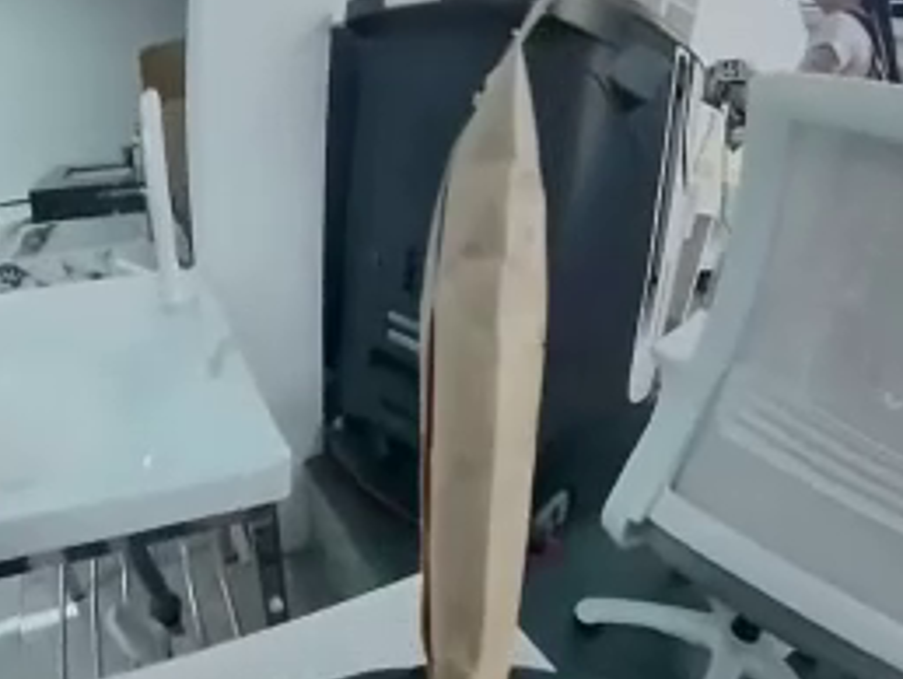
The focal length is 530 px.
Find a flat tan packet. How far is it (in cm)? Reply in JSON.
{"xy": [481, 439], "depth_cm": 7.7}
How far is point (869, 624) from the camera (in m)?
0.428
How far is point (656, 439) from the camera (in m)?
0.591
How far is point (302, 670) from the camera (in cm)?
33.0
